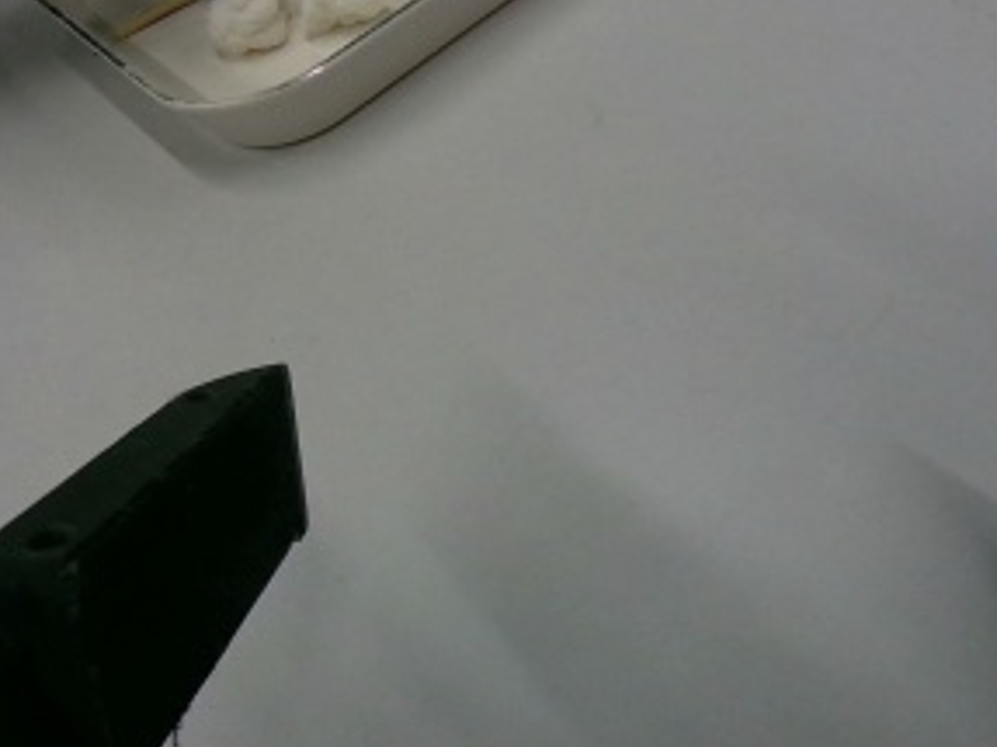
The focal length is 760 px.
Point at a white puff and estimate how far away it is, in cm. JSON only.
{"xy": [244, 15], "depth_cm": 19.7}
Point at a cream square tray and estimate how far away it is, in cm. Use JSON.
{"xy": [265, 99], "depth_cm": 16.6}
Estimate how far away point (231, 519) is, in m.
0.075
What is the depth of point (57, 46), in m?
0.234
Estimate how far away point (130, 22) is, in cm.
22.9
